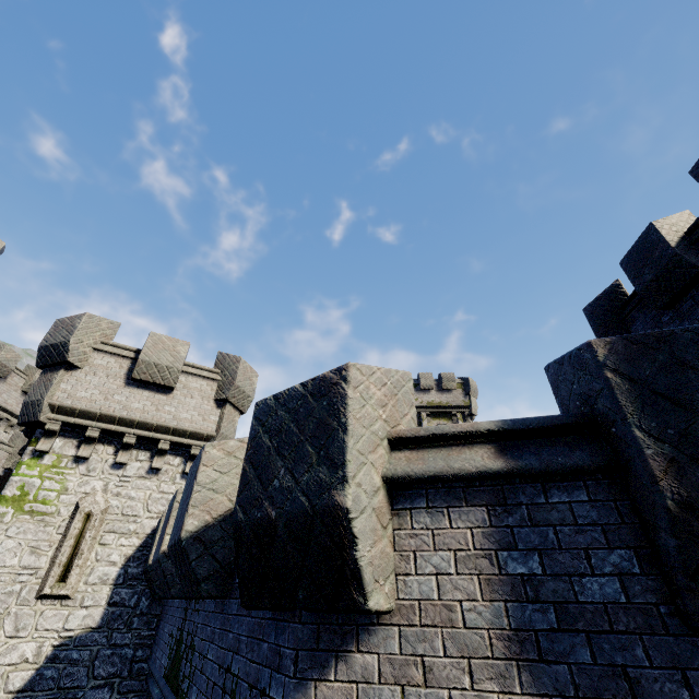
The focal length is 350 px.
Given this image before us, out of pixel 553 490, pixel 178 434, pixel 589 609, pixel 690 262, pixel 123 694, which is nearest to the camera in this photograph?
pixel 589 609

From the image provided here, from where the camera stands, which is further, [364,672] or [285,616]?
[285,616]

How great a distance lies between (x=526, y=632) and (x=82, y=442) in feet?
41.0

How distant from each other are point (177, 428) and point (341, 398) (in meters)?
10.5

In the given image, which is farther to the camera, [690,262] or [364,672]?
[690,262]

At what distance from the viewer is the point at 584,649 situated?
2.14 m

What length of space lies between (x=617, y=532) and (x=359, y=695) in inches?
80.7

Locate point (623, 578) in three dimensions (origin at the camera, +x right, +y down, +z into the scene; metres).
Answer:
(1.78, 1.49, 2.28)

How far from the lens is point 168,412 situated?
11.8 meters

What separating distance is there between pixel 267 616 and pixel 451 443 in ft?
7.37

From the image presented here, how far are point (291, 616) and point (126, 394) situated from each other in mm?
11092

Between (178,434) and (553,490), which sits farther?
(178,434)

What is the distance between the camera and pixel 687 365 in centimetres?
250

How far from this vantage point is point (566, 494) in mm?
2623

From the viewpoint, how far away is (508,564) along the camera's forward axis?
2473 mm

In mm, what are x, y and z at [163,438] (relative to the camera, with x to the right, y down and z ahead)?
(-6048, 2891, 11352)

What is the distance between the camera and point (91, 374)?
442 inches

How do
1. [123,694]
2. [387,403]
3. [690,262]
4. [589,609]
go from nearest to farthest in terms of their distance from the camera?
[589,609] < [387,403] < [690,262] < [123,694]

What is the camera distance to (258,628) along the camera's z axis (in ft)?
10.5

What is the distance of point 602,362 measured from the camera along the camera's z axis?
268 cm

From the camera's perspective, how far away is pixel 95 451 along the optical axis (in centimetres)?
1065

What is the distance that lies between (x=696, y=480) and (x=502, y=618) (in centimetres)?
148

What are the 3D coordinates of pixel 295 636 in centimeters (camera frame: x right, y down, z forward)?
(-40, 210, 256)
